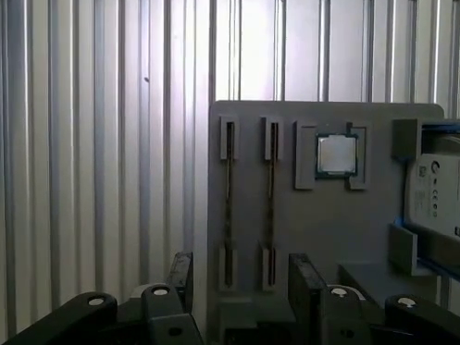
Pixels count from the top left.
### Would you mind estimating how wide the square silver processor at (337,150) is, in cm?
Best guess: 3.3 cm.

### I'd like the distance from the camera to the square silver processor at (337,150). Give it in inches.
12.1 in from the camera.

